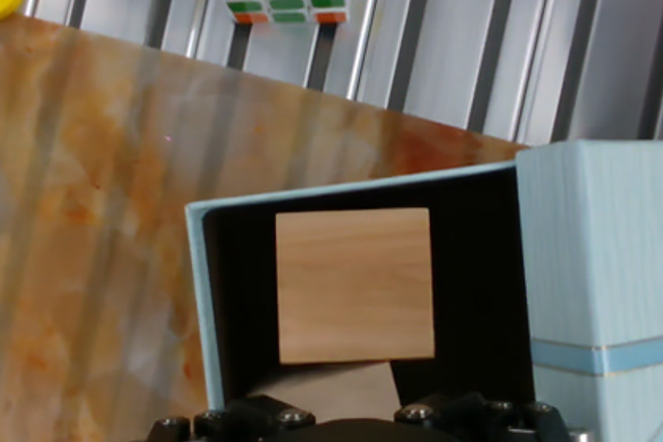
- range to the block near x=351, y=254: 28 centimetres
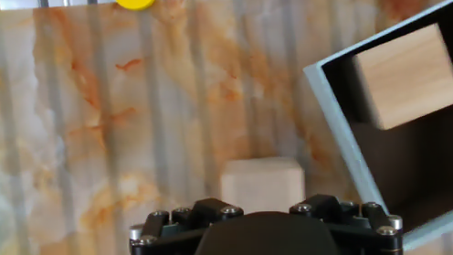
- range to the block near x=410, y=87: 29 centimetres
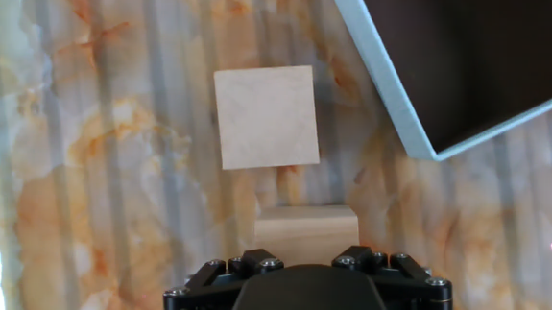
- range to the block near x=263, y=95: 25 centimetres
